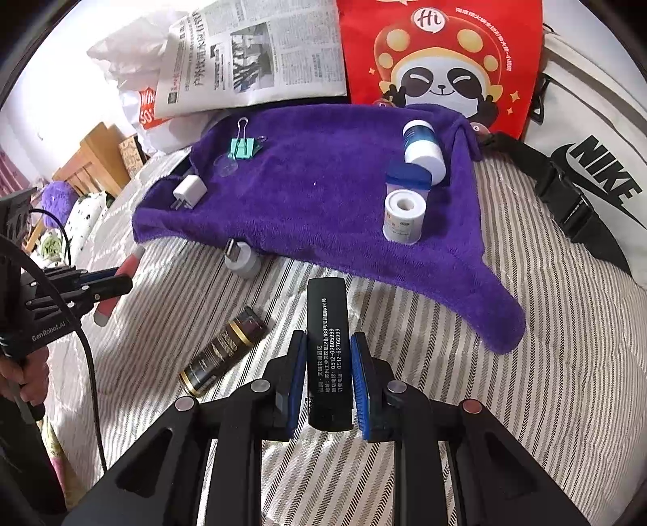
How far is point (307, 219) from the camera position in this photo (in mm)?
206

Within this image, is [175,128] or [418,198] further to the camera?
[175,128]

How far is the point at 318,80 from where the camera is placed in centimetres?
24.8

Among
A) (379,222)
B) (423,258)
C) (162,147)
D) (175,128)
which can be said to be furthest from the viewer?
(162,147)

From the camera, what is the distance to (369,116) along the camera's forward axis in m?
0.25

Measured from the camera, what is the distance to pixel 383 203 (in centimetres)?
20.2

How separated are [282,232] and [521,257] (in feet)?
0.63

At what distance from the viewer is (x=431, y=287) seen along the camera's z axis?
14.7cm

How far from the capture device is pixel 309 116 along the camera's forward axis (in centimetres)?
27.4

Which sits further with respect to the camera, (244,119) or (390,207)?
(244,119)

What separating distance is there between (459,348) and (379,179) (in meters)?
0.16

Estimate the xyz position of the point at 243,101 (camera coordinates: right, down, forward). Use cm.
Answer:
(-11.7, -23.7, 26.6)

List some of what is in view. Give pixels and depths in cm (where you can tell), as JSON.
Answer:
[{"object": "grey plug adapter", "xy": [242, 261], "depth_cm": 17.2}, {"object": "white Nike pouch", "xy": [594, 178]}, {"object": "white tape roll", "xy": [404, 217], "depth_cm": 15.5}, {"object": "dark gold-printed tube", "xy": [224, 350], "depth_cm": 15.3}]

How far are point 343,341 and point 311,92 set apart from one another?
306 millimetres

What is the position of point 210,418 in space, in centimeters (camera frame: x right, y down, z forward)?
(-3.8, 4.7, 6.4)

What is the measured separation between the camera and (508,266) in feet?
0.53

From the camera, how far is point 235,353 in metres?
0.15

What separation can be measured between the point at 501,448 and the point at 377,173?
0.758 feet
